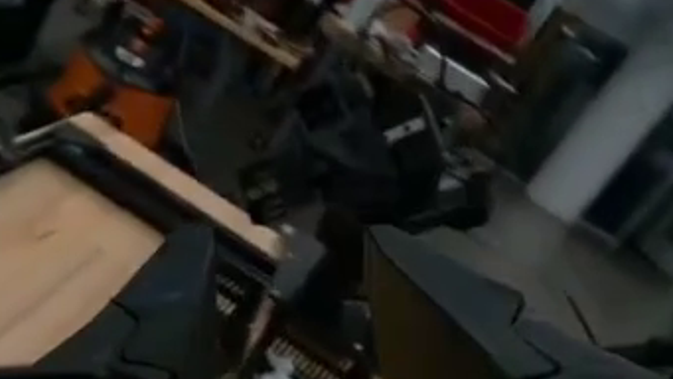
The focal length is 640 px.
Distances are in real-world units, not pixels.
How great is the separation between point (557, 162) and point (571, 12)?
1123 millimetres

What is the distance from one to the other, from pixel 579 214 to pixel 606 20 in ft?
4.799

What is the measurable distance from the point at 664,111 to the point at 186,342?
212.98 inches

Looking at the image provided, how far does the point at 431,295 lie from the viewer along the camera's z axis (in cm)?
8.4

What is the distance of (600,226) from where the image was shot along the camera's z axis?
17.221 feet

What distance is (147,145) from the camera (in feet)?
7.909

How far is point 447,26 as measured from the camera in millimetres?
4052

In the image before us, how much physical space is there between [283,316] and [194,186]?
0.989 feet

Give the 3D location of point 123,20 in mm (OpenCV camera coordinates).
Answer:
(-880, -696, 2516)

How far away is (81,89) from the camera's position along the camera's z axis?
2266mm

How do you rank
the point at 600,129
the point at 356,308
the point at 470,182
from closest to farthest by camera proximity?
the point at 356,308 → the point at 470,182 → the point at 600,129

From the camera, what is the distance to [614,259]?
5346 mm

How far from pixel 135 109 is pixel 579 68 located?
3.554m

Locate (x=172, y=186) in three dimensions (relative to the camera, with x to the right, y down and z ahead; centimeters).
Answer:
(-21.9, -0.4, 83.3)

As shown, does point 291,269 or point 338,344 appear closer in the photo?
point 338,344

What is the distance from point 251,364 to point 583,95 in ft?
15.581

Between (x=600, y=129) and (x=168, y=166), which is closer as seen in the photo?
(x=168, y=166)

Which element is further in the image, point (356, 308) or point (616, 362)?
point (356, 308)

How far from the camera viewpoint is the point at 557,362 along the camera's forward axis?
69 millimetres

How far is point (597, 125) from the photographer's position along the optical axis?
494.0 cm

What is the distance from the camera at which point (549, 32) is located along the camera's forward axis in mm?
4270

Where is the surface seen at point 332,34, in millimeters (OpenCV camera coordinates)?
(-20, -605, 2480)

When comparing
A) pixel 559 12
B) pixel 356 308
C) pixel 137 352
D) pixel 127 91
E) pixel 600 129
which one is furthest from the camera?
pixel 600 129
